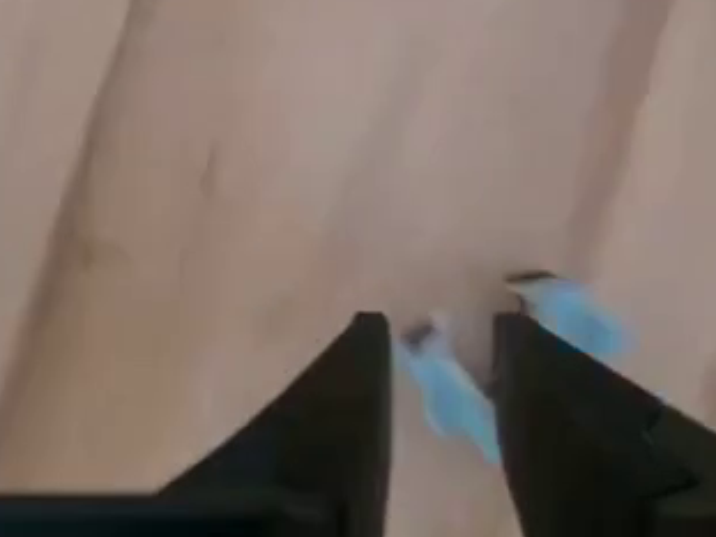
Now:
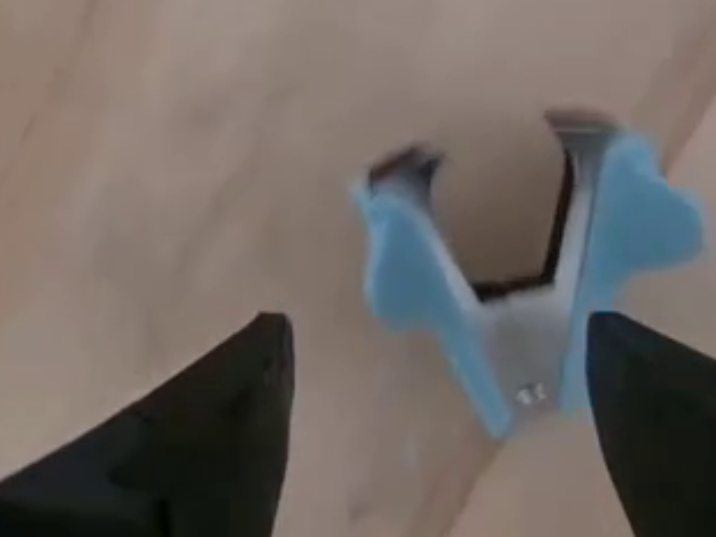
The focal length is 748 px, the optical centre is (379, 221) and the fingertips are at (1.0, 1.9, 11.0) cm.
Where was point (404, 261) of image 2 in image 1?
[445, 392]
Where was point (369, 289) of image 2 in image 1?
[428, 416]
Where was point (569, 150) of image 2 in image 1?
[520, 295]
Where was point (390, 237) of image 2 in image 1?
[435, 381]
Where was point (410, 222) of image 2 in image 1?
[445, 367]
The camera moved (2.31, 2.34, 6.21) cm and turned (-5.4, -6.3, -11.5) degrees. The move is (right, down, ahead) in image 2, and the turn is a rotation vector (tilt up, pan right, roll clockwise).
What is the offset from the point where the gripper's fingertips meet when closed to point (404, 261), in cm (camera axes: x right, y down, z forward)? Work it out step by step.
In image 1: (445, 392)
Lens distortion: small
Without the rotation = (445, 392) rotated by (5.4, 6.3, 11.5) degrees = (498, 339)
Disparity in x = 498 - 404 = 94 px
Pixels from centre = 498 - 379 = 119 px
Depth = (focal length * move right - pixels from centre * move ahead) / disparity = (748 * 2.31 - 119 * 6.21) / 94 = (1727.88 - 738.99) / 94 = 988.89 / 94 = 10.5 cm
Right of the camera = (x - centre x) * depth / focal length = (404 - 379) * 10.5 / 748 = 0.4 cm
Down from the camera = (y - centre y) * depth / focal length = (261 - 221) * 10.5 / 748 = 0.6 cm
From the fingertips = (right, down, depth) - fingertips = (0.4, 0.6, 10.5) - (1.0, 1.9, 11.0) = (-0.6, -1.3, -0.5) cm
Would closing now pinch that exact spot? maybe
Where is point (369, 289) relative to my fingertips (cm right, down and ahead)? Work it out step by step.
In image 1: (428, 416)
Lens distortion: small
Without the rotation = (428, 416) rotated by (5.4, 6.3, 11.5) degrees = (476, 358)
Disparity in x = 476 - 369 = 107 px
Pixels from centre = 476 - 379 = 97 px
Depth = (focal length * move right - pixels from centre * move ahead) / disparity = (748 * 2.31 - 97 * 6.21) / 107 = (1727.88 - 602.37) / 107 = 1125.51 / 107 = 10.5 cm
Right of the camera = (x - centre x) * depth / focal length = (369 - 379) * 10.5 / 748 = -0.1 cm
Down from the camera = (y - centre y) * depth / focal length = (289 - 221) * 10.5 / 748 = 1.0 cm
From the fingertips = (right, down, depth) - fingertips = (-0.1, 1.0, 10.5) - (1.0, 1.9, 11.0) = (-1.1, -0.9, -0.5) cm
Would closing now pinch that exact spot? maybe
